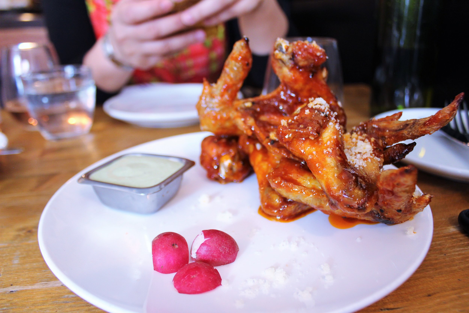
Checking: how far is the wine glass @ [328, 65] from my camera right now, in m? Roughly 0.399 m.
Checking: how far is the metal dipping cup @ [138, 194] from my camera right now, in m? Roughly 0.293 m.
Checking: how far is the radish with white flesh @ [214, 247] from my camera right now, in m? Roughly 0.255 m.
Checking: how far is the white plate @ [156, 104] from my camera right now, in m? Roughly 0.534 m.
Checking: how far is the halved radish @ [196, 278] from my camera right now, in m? Roughly 0.234 m.
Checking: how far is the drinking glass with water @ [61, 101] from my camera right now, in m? Roughly 0.449 m.
